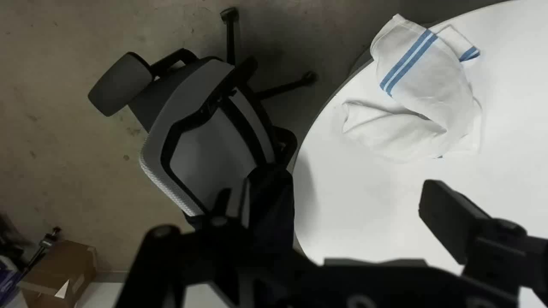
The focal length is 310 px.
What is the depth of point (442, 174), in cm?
68.3
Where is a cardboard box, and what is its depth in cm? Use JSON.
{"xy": [60, 273], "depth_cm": 232.1}
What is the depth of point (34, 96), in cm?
175.6
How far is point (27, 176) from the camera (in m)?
2.13
